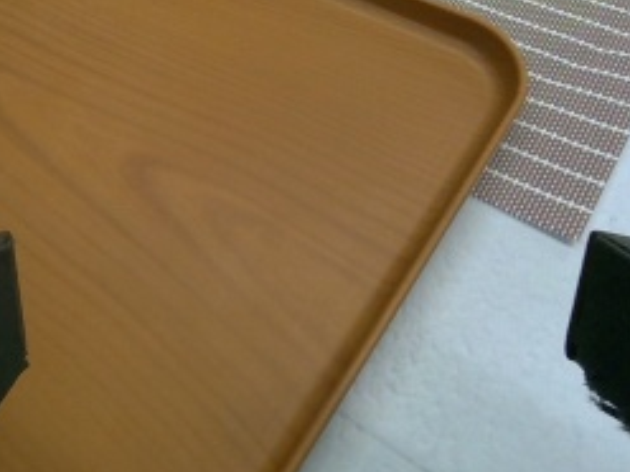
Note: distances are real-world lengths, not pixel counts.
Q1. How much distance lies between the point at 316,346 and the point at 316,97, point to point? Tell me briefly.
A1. Best guess: 9.9 cm.

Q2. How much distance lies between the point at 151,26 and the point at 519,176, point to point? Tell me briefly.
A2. Best guess: 16.4 cm.

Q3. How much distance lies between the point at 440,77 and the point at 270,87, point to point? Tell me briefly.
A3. Best guess: 6.7 cm.

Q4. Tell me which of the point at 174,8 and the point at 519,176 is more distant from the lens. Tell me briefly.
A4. The point at 174,8 lies farther out.

